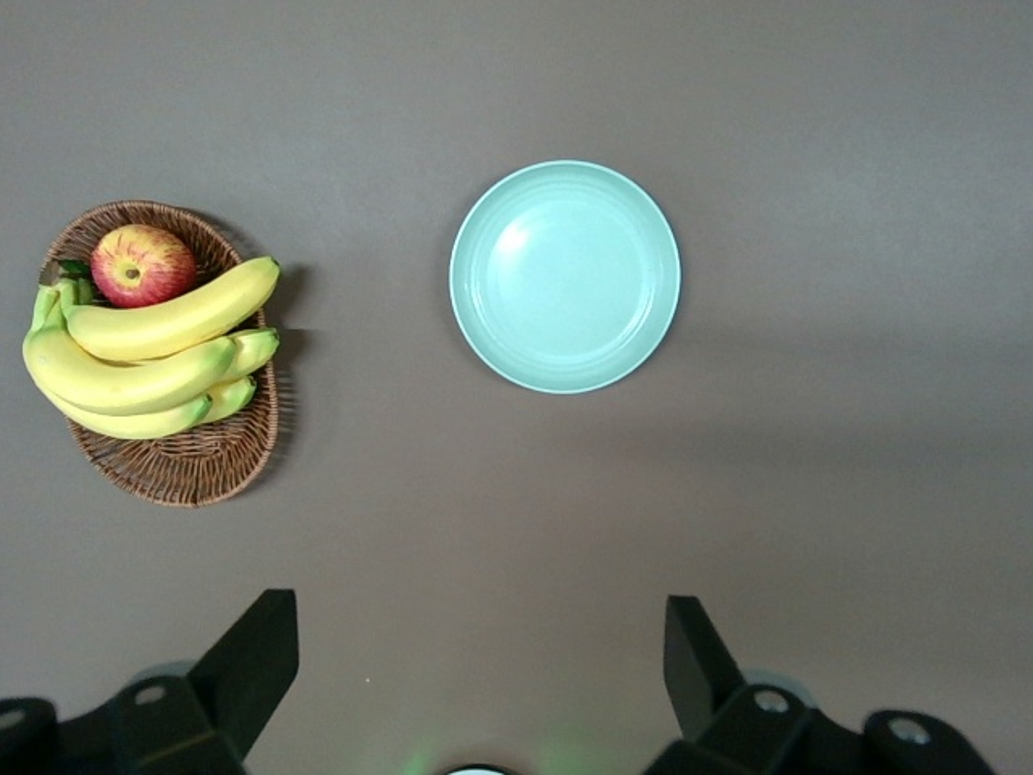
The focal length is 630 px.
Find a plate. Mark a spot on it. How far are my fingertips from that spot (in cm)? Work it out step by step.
Where the fingertips would meet: at (482, 631), depth ≈ 16.4 cm
Plate: at (565, 273), depth ≈ 55.7 cm
Forward = object depth − fingertip depth = 55.7 − 16.4 = 39.3 cm
Right of the fingertips ≈ 5.0 cm
Down from the fingertips ≈ -17.0 cm
Straight-line distance = √(forward² + right² + down²) = √(39.3² + 5.0² + (-17.0)²) = 43.1 cm
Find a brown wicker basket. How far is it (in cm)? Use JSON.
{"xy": [199, 467], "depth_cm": 60.2}
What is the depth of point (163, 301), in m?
0.512
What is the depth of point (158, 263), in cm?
50.2
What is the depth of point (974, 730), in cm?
64.3
